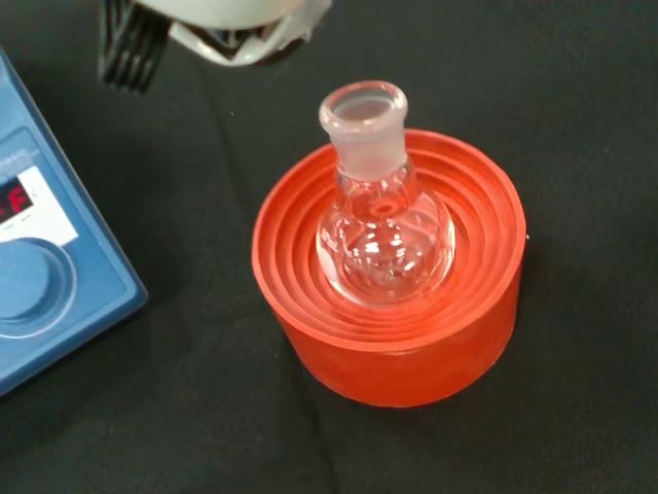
Distance of the surface at (522, 403) from the lens? Answer in cm. Answer in a sentence. From where the picture was taken, the surface at (522, 403) is about 22.4 cm away.
Distance of the round-bottom flask @ (382, 228) from the lens? Answer in cm. Answer in a sentence. From where the picture was taken, the round-bottom flask @ (382, 228) is about 20.8 cm away.
Distance of the surface at (60, 41) from the lens? Answer in cm. Answer in a sentence. From where the picture was taken, the surface at (60, 41) is about 40.9 cm away.
Distance of the surface at (134, 480) from the lens? Answer in cm. Answer in a sentence. From where the picture was taken, the surface at (134, 480) is about 23.3 cm away.
